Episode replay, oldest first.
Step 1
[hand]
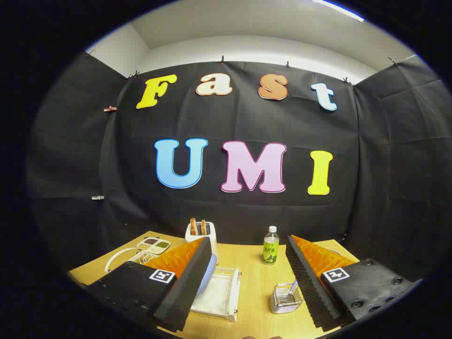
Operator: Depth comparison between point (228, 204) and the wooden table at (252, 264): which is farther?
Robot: Point (228, 204).
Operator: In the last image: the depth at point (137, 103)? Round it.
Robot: 88 cm.
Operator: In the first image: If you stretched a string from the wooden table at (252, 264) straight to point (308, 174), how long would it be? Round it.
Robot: 63 cm.
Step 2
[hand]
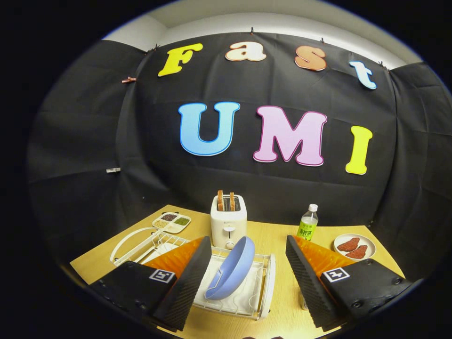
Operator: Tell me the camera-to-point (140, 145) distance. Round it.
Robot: 83 cm.
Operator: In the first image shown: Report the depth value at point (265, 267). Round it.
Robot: 50 cm.
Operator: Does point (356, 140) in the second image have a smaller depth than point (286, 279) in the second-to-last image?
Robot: No.
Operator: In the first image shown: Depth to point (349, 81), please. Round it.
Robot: 76 cm.
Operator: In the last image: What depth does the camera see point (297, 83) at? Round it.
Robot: 61 cm.
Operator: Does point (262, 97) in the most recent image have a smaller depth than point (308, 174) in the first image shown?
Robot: Yes.
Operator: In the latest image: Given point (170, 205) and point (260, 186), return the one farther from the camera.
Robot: Point (170, 205).
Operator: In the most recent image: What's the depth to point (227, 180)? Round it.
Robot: 75 cm.
